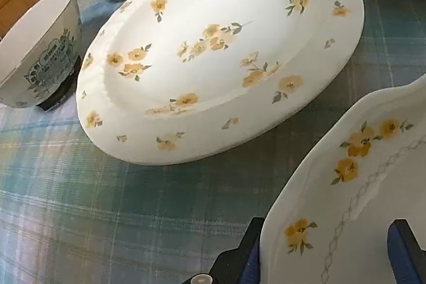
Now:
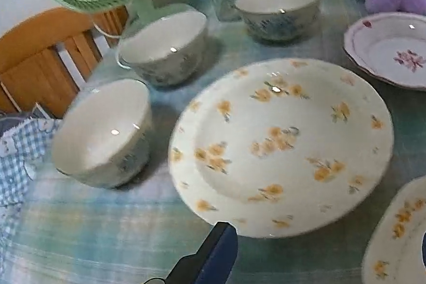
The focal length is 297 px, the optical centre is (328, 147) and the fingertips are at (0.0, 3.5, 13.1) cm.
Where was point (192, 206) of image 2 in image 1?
[82, 121]
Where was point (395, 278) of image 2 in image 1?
[331, 254]
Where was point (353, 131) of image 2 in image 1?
[307, 22]
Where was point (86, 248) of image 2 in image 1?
[10, 179]
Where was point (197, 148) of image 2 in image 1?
[113, 52]
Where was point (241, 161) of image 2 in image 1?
[161, 66]
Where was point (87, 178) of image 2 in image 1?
out of view
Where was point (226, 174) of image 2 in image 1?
[138, 81]
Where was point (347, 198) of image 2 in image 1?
[268, 109]
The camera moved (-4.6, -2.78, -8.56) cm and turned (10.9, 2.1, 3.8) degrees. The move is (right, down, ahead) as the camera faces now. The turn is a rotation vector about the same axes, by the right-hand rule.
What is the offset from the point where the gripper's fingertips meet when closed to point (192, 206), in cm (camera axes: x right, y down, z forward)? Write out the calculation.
In image 1: (82, 121)
Lens distortion: too large to triangulate
Estimated depth ~ 21.3 cm
Right of the camera ~ -10.7 cm
Down from the camera ~ 4.7 cm
From the fingertips = (right, down, depth) - fingertips = (-10.7, 4.7, 21.3) - (0.0, 3.5, 13.1) = (-10.7, 1.2, 8.2) cm
Is that point where the fingertips would close? no
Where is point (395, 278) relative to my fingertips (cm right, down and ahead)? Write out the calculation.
In image 1: (331, 254)
Lens distortion: too large to triangulate
Estimated depth ~ 18.8 cm
Right of the camera ~ 4.7 cm
Down from the camera ~ 9.1 cm
From the fingertips = (right, down, depth) - fingertips = (4.7, 9.1, 18.8) - (0.0, 3.5, 13.1) = (4.7, 5.6, 5.7) cm
Is that point where the fingertips would close? no
